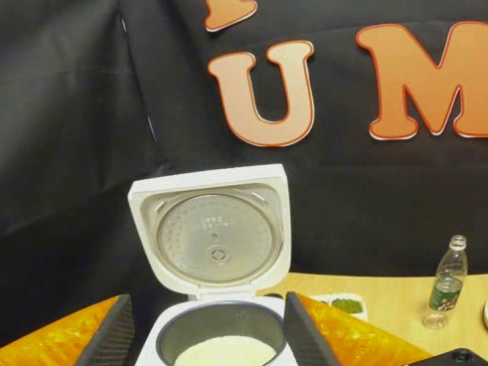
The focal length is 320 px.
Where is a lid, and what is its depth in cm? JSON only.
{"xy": [210, 214], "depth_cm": 46.2}
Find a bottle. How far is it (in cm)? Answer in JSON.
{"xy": [453, 266], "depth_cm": 39.5}
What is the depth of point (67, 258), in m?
0.786
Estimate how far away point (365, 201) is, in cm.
68.7
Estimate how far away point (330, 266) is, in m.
0.775
